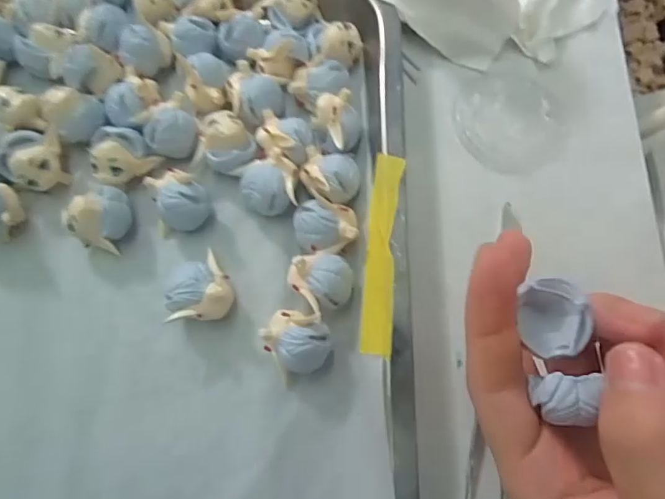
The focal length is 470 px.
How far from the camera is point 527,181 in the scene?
0.24m

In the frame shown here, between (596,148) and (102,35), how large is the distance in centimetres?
25.8

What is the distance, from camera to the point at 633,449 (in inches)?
4.39

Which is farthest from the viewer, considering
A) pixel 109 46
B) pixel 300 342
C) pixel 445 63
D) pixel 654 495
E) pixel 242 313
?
pixel 445 63

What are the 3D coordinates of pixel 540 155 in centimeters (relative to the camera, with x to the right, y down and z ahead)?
(10.9, -4.9, 24.7)

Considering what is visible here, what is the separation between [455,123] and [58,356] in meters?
0.22

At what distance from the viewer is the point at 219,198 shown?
0.23 metres

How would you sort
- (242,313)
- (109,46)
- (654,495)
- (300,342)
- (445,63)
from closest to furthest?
(654,495) < (300,342) < (242,313) < (109,46) < (445,63)

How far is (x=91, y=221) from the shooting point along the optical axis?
20.7 centimetres

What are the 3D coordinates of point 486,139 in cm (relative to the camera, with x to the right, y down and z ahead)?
(8.1, -5.8, 24.8)

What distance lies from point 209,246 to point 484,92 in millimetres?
167

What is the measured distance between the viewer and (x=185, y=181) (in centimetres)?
21.0

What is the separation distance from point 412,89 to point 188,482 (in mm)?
219

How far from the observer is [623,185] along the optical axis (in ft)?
0.79

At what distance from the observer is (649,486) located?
10.9 cm

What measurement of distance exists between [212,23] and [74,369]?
17.8 cm

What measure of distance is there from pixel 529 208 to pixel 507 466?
0.454 ft

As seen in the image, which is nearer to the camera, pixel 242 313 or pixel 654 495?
pixel 654 495

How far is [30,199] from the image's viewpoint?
0.742 ft

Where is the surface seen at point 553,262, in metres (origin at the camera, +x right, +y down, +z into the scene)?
(0.105, 0.006, 0.225)

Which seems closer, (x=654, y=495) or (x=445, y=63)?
(x=654, y=495)

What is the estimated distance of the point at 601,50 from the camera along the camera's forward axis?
270mm

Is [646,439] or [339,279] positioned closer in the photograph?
[646,439]
